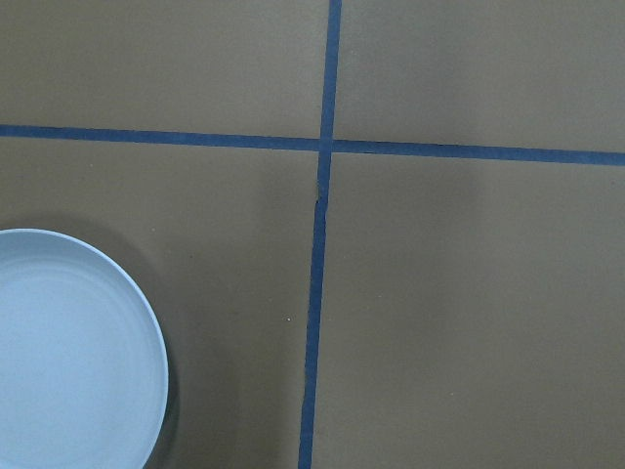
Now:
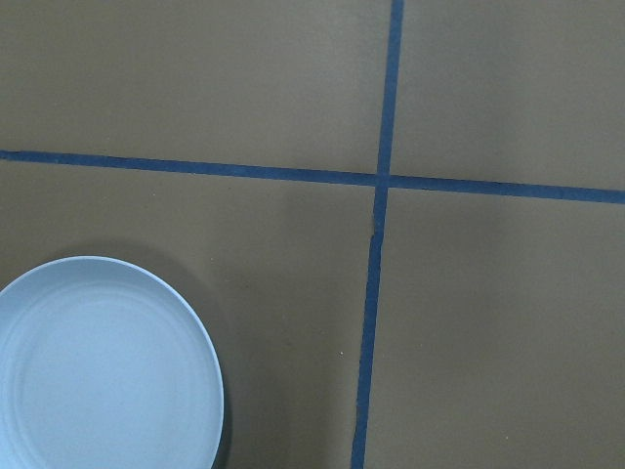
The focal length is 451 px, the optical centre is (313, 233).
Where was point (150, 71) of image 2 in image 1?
[84, 37]
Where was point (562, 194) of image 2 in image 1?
[500, 155]
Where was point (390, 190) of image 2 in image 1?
[333, 154]
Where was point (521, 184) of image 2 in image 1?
[462, 145]
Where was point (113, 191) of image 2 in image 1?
[48, 162]
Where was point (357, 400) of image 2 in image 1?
[306, 365]
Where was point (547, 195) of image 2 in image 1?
[486, 156]
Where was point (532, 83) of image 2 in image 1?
[471, 46]
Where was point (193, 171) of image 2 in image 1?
[132, 140]
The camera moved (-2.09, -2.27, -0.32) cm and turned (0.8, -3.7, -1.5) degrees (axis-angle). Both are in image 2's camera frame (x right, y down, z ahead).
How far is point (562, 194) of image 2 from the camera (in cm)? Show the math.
Same point in image 1: (500, 155)
Lens distortion: small
Corrected for the turn = (500, 155) rotated by (-0.8, 3.7, 1.5) degrees = (537, 165)
Shift in y = 165 - 194 = -29 px
Pixels from centre = 165 - 233 = -68 px
Depth = (focal length * move down - pixels from centre * move ahead) / shift = (451 * (-2.27) - (-68) * (-0.32)) / (-29) = (-1023.77 - 21.76) / (-29) = -1045.53 / (-29) = 36.1 cm
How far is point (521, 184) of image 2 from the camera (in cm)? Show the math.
Same point in image 1: (462, 145)
Lens distortion: small
Corrected for the turn = (462, 145) rotated by (-0.8, 3.7, 1.5) degrees = (497, 154)
Shift in y = 154 - 184 = -30 px
Pixels from centre = 154 - 233 = -79 px
Depth = (focal length * move down - pixels from centre * move ahead) / shift = (451 * (-2.27) - (-79) * (-0.32)) / (-30) = (-1023.77 - 25.28) / (-30) = -1049.05 / (-30) = 35.0 cm
